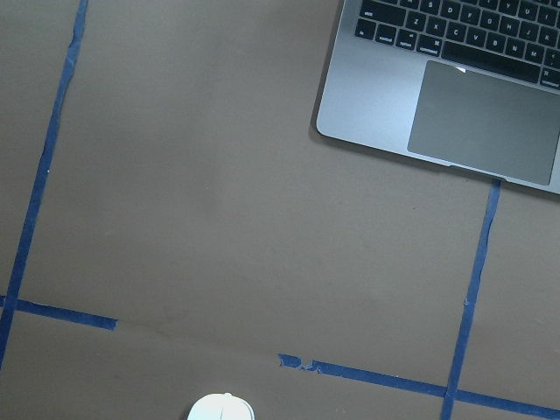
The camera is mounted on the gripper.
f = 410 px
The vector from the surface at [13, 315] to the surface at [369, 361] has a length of 31.2cm.
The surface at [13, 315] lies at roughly 34.8cm from the camera.
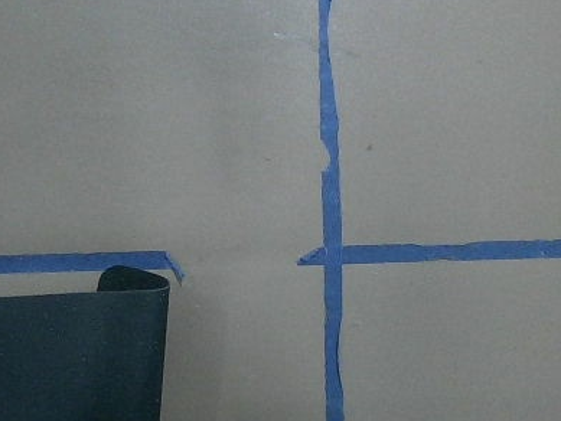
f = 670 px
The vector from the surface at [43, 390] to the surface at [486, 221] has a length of 25.1cm.
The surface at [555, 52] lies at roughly 36.8cm from the camera.
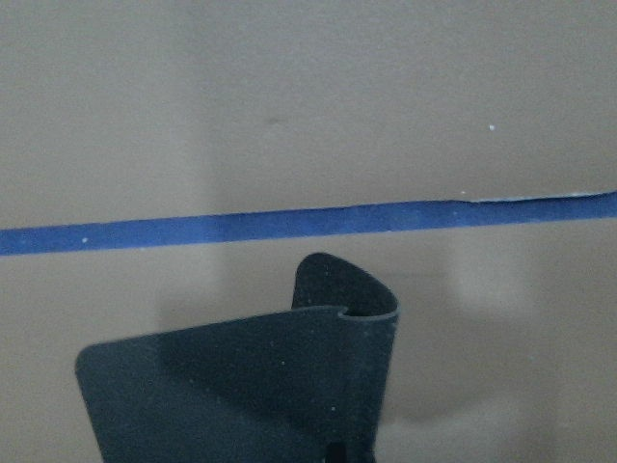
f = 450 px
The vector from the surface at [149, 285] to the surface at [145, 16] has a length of 9.5cm.
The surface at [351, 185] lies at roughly 15.7cm from the camera.
